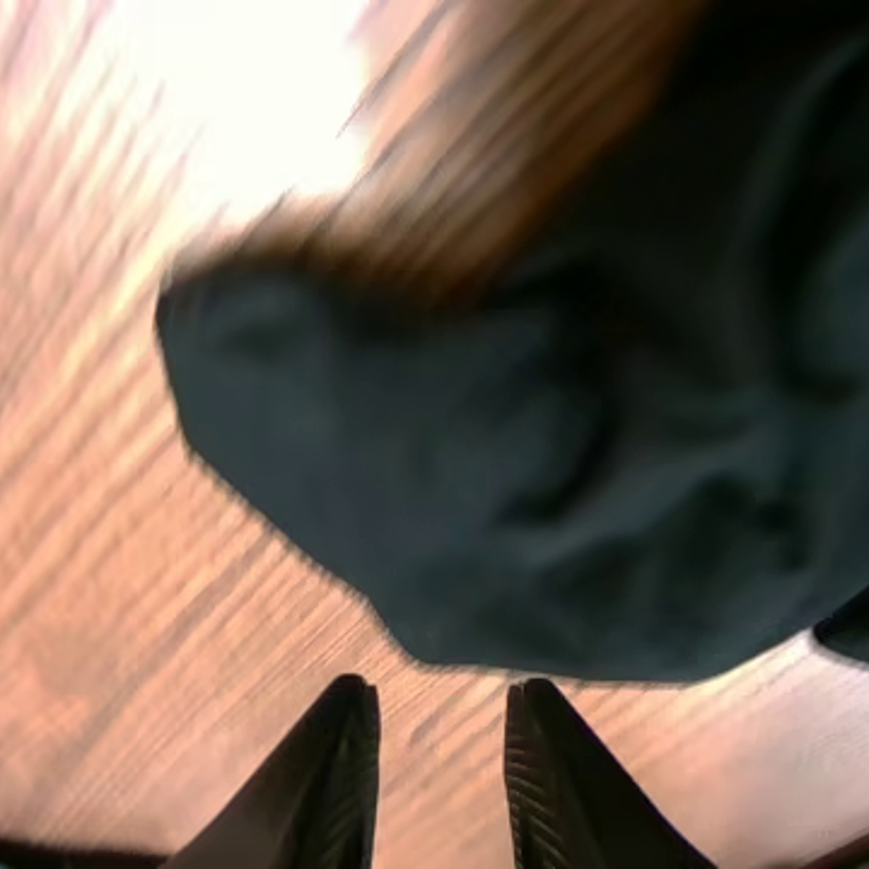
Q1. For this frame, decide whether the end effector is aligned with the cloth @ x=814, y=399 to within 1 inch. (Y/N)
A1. N

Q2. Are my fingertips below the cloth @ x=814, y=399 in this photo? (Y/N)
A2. Y

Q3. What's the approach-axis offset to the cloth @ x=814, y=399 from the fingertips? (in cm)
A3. 7.7

